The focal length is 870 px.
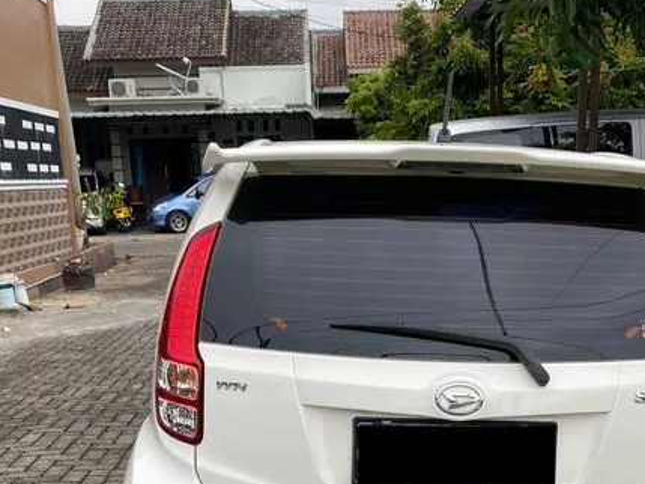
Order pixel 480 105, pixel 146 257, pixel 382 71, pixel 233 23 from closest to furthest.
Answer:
pixel 480 105 → pixel 382 71 → pixel 146 257 → pixel 233 23

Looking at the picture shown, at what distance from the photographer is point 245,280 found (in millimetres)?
2205

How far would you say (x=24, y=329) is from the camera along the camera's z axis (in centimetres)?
935

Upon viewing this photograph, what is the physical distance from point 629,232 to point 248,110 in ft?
80.2

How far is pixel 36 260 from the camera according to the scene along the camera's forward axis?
41.8 ft

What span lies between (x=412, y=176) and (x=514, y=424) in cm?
71

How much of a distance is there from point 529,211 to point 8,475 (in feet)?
11.0

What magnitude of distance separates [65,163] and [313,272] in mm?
13526

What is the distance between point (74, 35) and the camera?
31457 millimetres

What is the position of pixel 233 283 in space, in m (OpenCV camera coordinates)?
(-0.22, 0.10, 2.21)

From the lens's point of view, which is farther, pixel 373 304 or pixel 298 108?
pixel 298 108

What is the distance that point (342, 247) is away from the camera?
222 cm

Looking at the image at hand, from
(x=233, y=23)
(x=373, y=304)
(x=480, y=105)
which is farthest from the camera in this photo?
(x=233, y=23)

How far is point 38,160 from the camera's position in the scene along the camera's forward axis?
13.4 meters

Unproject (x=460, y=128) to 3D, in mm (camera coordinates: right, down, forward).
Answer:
(1198, -977, 7585)

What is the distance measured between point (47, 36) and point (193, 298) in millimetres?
13478

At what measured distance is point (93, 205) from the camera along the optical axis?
74.5 feet

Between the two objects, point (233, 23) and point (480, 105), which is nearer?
point (480, 105)

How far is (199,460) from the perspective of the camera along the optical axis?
213 centimetres

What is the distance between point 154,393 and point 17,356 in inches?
236

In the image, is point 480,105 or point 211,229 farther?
point 480,105

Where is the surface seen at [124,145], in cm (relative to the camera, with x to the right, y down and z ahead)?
(-594, -288, 2744)

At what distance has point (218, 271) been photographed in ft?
7.32
